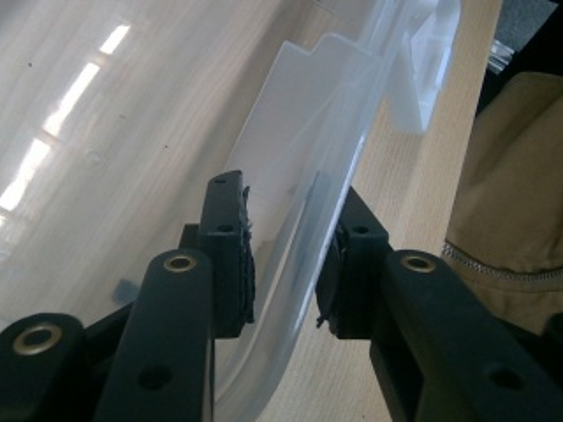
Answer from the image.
Question: How much depth separates the spot at (329, 310) from the spot at (278, 25)?
A: 200 mm
B: 122 mm
Answer: B

Question: What distance is the spot at (423, 271) from the camera at?
A: 73 mm
B: 50 mm
Answer: A

Question: Quick check: how far is the spot at (278, 25) from the spot at (6, 139)?
A: 76 mm
B: 21 mm
C: 146 mm
D: 40 mm
Answer: C

Question: Along the viewing direction, how far away is the spot at (430, 185)?
A: 123 mm
B: 359 mm
C: 210 mm
Answer: C

Question: From where this photo was taken, how far away is the spot at (6, 139)?
A: 149 mm
B: 243 mm
Answer: A

Question: Quick check: how far is the spot at (402, 375) from the spot at (329, 310)?
A: 20 mm
B: 44 mm
Answer: A

Question: Let me check the distance from the spot at (60, 211) to the spot at (423, 271).
A: 209 mm
B: 466 mm
C: 312 mm
D: 140 mm
Answer: D

Question: Which is nearer to the camera, would you say: the spot at (60, 211) or the spot at (402, 375)?
A: the spot at (60, 211)
B: the spot at (402, 375)
Answer: B

